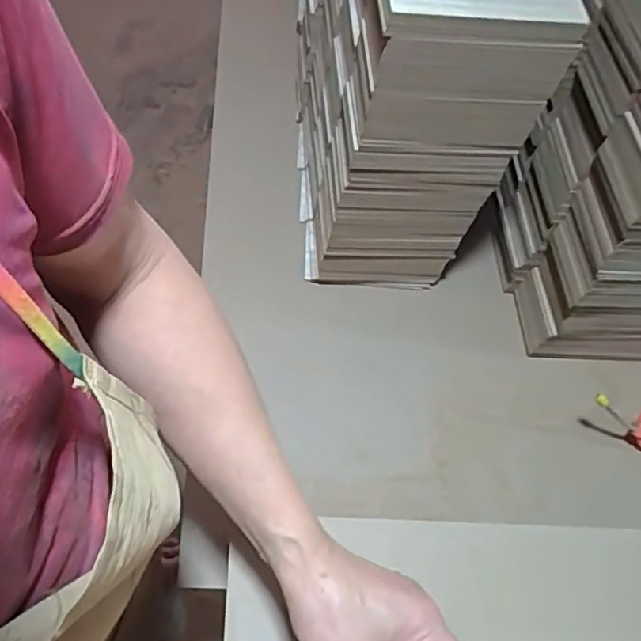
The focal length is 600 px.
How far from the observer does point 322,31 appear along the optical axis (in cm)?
79.6

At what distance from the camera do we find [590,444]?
0.753m

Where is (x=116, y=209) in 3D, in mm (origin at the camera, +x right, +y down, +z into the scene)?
(-114, -62, 327)

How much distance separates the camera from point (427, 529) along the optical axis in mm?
535

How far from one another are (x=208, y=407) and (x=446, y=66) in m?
0.350

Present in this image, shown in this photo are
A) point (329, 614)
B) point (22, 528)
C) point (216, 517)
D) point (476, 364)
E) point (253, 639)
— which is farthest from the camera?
point (476, 364)

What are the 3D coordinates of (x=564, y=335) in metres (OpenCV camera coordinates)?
(0.291, 0.019, 0.747)

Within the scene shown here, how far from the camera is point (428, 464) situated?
2.333 feet

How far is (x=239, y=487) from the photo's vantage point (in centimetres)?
38.9

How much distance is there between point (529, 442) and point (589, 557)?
0.211 metres

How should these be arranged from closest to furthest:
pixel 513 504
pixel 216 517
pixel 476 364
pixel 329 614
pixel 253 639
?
pixel 329 614 < pixel 253 639 < pixel 216 517 < pixel 513 504 < pixel 476 364

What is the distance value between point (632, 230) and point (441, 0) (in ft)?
0.880

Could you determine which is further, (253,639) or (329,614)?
(253,639)

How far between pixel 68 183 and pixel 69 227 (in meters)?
0.026

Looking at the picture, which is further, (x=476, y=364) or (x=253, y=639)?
(x=476, y=364)

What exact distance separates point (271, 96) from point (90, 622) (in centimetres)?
129.9

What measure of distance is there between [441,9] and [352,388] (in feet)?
1.404

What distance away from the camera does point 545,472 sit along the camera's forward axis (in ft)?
2.379

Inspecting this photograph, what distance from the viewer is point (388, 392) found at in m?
0.752

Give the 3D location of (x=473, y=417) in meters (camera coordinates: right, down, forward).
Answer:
(0.185, 0.119, 0.747)

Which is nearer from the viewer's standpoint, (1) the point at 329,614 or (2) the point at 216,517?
(1) the point at 329,614

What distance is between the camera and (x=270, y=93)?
4.608ft

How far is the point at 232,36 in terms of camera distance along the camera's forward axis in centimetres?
140.6
